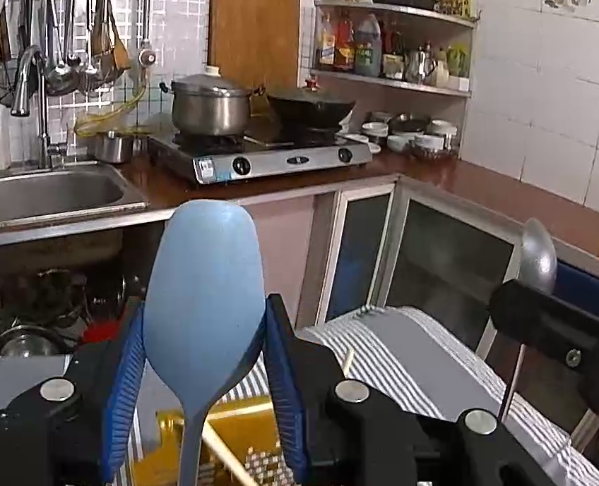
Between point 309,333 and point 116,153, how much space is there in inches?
38.67

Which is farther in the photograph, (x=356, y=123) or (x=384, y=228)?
(x=356, y=123)

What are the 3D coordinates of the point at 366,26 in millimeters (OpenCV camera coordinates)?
(332, -932, 1742)

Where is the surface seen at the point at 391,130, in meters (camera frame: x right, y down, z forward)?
(0.461, -0.531, 2.040)

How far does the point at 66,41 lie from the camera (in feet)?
3.609

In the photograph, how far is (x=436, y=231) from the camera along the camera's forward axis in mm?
1526

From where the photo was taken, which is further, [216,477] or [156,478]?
[216,477]

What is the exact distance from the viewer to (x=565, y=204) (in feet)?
4.980

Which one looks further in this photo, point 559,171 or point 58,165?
point 559,171

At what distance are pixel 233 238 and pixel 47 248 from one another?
39.68 inches

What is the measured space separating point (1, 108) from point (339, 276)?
127.7 cm

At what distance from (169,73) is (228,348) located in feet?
5.044

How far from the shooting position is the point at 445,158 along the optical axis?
1886mm

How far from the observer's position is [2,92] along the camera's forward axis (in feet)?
3.428

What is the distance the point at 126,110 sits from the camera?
135.2 centimetres

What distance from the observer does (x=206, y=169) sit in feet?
3.676

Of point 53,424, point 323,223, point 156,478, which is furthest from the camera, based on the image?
point 323,223

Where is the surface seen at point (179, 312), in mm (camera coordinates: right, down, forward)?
(-30, 18, 106)

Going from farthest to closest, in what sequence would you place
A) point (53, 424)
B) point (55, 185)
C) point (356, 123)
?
1. point (356, 123)
2. point (55, 185)
3. point (53, 424)

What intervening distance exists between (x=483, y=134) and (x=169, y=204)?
1472 millimetres

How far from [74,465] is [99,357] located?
0.029 metres

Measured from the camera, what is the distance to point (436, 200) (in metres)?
1.469

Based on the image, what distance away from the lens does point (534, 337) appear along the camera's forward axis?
4.89 inches
